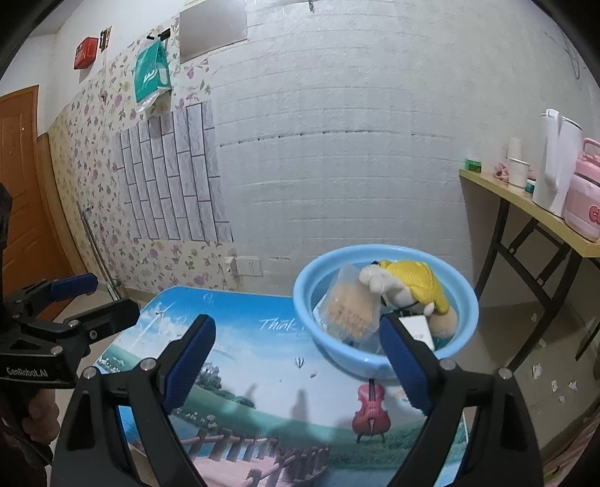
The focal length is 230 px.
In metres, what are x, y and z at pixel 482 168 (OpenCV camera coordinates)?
(0.671, -0.305, 0.591)

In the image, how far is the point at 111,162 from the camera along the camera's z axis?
84.6cm

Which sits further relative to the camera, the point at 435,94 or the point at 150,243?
the point at 150,243

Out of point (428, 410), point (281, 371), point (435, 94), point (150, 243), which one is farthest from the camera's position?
point (150, 243)

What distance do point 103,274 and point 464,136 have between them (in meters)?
1.896

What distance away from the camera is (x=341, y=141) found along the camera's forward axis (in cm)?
68.4

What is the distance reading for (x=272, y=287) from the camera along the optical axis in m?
1.027

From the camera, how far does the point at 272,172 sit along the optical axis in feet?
2.548

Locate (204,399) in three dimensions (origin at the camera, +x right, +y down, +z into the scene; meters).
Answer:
(-0.123, 0.195, 0.242)

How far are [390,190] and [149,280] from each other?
1.376 metres

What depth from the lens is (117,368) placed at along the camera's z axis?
268 mm

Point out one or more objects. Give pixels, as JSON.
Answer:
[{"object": "brown door", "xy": [26, 195]}]

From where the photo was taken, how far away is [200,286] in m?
1.125

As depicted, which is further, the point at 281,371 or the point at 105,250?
the point at 105,250

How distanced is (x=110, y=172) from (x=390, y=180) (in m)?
1.345

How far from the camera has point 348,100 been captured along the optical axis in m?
0.609

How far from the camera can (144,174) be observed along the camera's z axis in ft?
2.814

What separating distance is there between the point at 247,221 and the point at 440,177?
752mm
